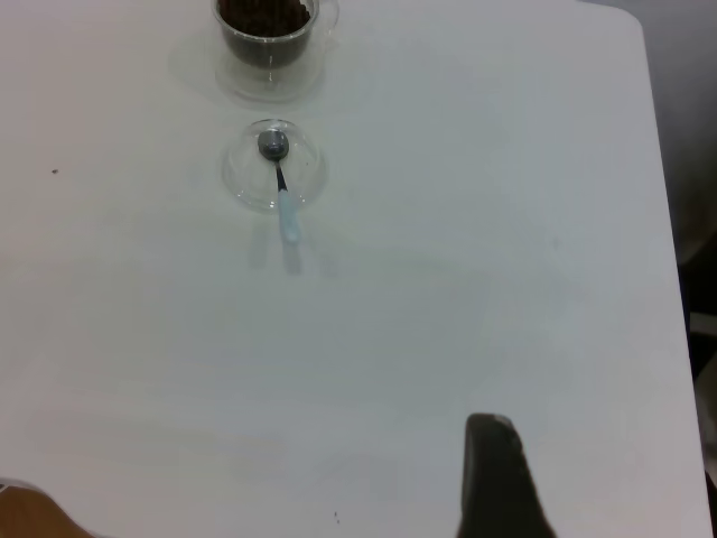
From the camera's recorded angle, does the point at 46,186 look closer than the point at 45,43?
Yes

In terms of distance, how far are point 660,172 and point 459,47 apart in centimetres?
22.1

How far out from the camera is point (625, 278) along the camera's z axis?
0.550 m

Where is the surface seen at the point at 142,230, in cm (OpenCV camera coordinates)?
(-16.3, -3.6, 53.3)

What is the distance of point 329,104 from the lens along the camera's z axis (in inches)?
24.27

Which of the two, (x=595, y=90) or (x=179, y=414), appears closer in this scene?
(x=179, y=414)

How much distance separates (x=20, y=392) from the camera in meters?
0.461

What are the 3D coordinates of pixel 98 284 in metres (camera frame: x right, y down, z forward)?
(-0.188, 0.006, 0.506)

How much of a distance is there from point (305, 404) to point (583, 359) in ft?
0.688

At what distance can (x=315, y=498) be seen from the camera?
44.4 cm

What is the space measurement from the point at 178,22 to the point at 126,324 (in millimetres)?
317

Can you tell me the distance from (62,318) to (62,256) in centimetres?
5.3

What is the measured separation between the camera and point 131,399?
0.465m

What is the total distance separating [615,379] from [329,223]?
0.247 meters

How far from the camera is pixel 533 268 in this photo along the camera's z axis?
54.8 centimetres

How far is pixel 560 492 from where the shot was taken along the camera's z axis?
0.460 meters

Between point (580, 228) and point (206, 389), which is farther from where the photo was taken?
point (580, 228)

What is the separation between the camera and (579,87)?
654 mm

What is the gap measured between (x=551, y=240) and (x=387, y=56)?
0.789 feet

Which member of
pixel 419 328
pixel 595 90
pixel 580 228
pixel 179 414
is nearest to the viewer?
pixel 179 414

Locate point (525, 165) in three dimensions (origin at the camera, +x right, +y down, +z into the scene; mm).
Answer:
(153, -97, 601)

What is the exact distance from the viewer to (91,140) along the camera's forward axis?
57.2cm

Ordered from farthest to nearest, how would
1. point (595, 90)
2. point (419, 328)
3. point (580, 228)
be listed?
point (595, 90)
point (580, 228)
point (419, 328)
